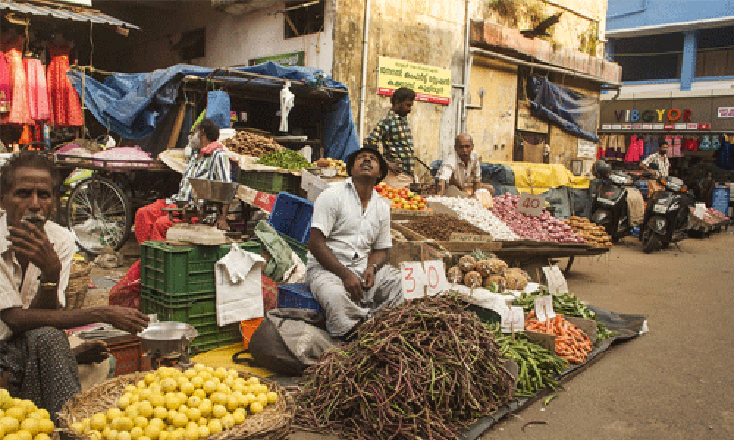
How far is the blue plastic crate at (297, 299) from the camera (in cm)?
444.3
